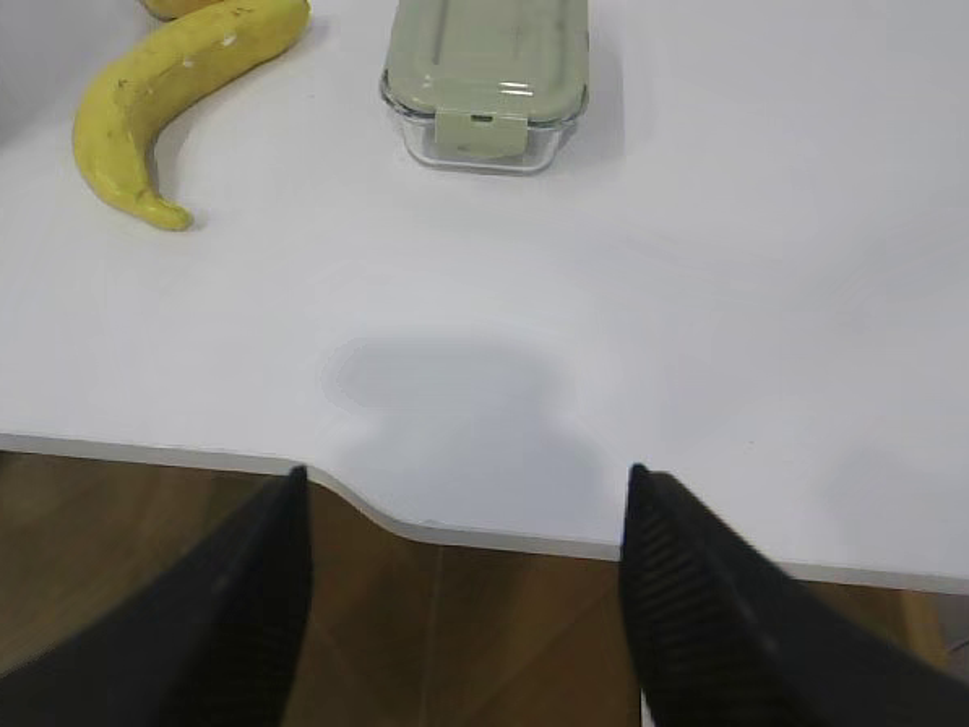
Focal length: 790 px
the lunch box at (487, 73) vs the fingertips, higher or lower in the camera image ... Higher
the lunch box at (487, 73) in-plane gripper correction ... Right: 1.7cm and up: 3.8cm
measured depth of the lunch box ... 39.9cm
